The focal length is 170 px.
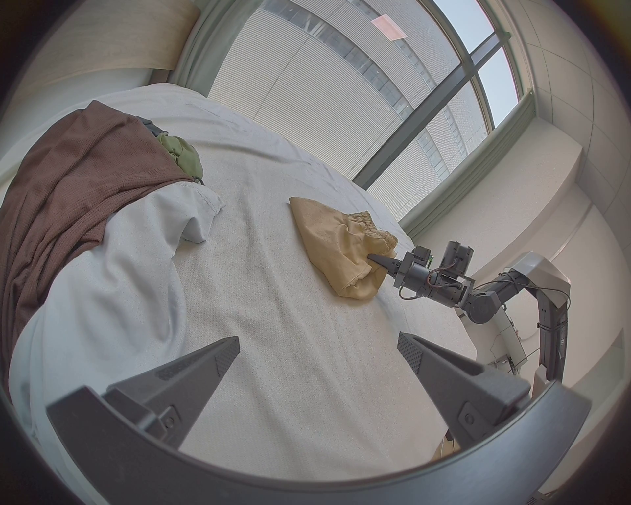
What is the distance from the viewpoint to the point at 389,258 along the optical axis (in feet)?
1.154

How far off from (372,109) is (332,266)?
4.546 feet

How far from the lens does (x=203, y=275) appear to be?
0.565 ft

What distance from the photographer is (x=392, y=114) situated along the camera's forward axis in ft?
3.502

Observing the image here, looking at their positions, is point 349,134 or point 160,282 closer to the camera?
point 160,282

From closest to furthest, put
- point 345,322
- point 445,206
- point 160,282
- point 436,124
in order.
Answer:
point 160,282 → point 345,322 → point 436,124 → point 445,206

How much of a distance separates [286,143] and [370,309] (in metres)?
0.896

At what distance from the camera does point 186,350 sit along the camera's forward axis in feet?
0.383

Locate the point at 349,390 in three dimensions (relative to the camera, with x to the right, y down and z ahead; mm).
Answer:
(46, 181, 184)

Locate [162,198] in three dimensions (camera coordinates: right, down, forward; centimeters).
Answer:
(-15.7, -5.7, 13.5)

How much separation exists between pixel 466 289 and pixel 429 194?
69.26 inches

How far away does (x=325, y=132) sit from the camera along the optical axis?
3.543ft

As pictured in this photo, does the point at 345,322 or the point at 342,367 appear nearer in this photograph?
the point at 342,367

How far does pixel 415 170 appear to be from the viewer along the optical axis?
4.599ft

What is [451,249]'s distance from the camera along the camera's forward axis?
283 mm

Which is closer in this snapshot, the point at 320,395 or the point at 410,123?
the point at 320,395

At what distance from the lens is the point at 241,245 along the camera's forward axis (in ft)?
0.771

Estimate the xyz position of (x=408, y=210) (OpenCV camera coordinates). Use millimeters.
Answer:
(1086, -486, 1772)

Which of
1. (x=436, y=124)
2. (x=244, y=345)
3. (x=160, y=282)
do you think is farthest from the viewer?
(x=436, y=124)

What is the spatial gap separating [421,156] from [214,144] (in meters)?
1.685

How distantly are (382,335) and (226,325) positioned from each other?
280mm

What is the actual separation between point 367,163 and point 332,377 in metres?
1.592

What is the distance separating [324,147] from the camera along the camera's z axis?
1.162 meters
